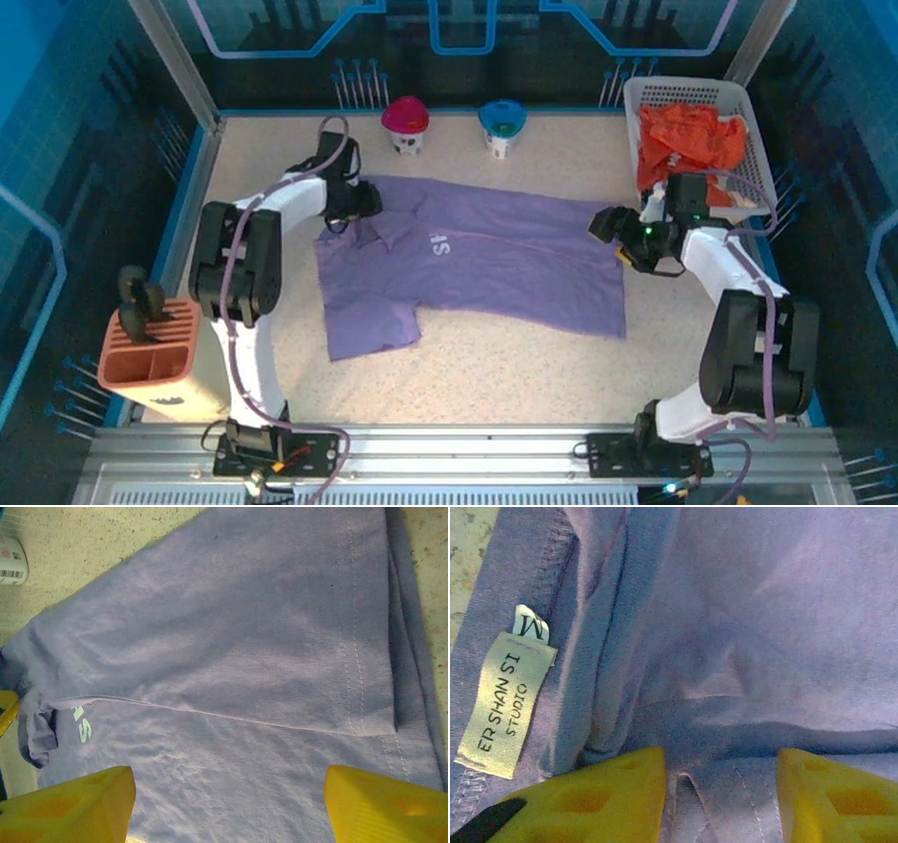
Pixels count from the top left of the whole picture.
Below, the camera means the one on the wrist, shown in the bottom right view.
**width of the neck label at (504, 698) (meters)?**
0.016 meters.

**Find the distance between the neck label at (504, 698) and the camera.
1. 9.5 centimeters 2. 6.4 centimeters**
1. 9.5 centimeters

